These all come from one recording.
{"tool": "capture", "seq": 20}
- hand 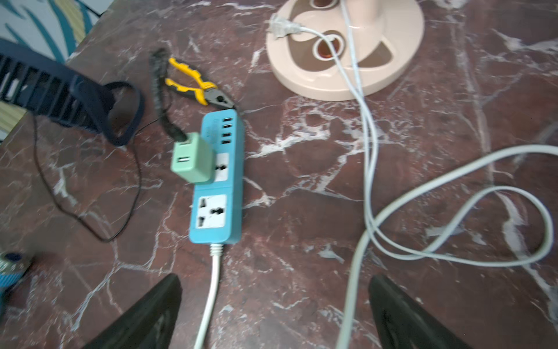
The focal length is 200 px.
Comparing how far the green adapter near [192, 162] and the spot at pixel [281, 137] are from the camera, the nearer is the green adapter near [192, 162].
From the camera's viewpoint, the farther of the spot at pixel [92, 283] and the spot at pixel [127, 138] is the spot at pixel [127, 138].
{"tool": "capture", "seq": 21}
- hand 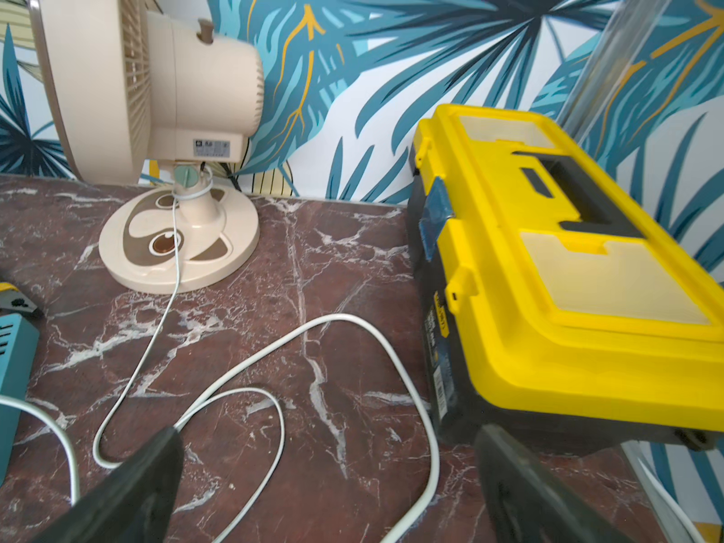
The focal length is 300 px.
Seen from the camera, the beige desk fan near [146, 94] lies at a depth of 25.2 cm.
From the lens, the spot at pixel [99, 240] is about 38.3 cm away.
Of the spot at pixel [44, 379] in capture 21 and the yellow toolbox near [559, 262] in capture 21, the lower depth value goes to the yellow toolbox near [559, 262] in capture 21.
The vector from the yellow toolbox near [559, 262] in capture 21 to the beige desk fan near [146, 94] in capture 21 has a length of 35.9 cm.
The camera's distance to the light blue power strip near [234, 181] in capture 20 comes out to 23.1 cm.
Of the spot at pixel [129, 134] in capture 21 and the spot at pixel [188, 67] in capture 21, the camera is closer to the spot at pixel [129, 134] in capture 21.
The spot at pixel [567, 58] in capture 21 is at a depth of 45.8 cm.
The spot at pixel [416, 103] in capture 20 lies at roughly 24.6 cm from the camera.
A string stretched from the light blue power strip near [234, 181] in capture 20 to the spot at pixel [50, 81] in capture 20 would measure 25.2 cm.
